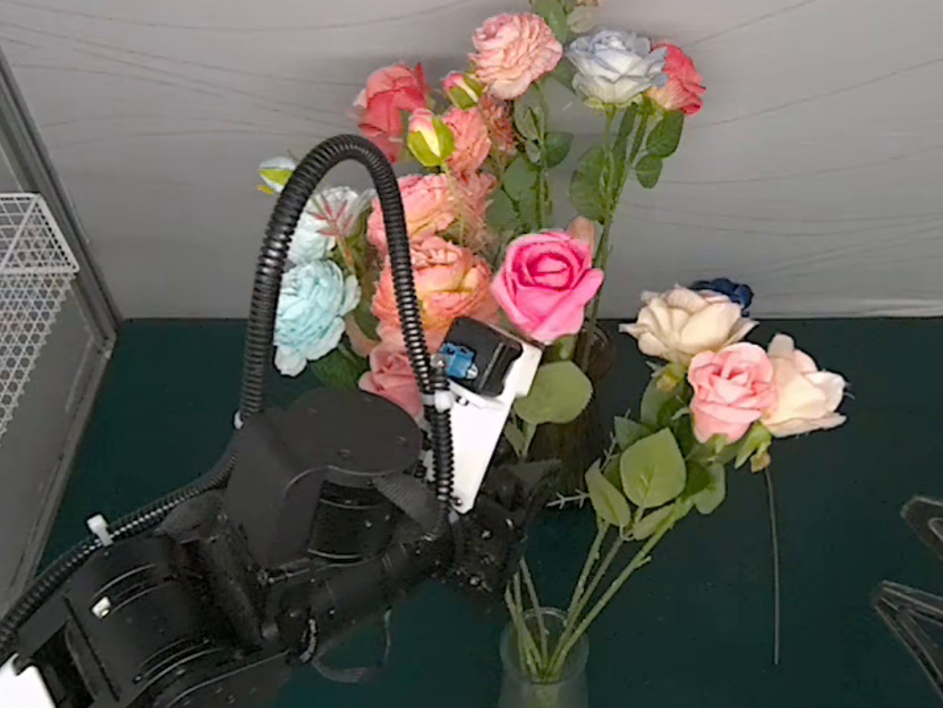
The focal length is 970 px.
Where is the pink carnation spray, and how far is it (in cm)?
(480, 127), 80.2 cm
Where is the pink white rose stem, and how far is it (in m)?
(731, 383), 0.591 m
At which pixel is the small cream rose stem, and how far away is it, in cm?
(672, 325), 65.2 cm
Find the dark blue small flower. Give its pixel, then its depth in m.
(719, 284), 1.229 m
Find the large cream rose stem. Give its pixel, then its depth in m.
(806, 399), 0.616 m
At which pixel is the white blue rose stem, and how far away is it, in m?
(609, 69), 0.773 m
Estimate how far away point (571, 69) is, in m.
0.785
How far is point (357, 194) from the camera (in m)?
0.641
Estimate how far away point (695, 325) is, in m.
0.645
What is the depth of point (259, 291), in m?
0.362
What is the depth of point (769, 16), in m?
0.958
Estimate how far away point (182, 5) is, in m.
0.952
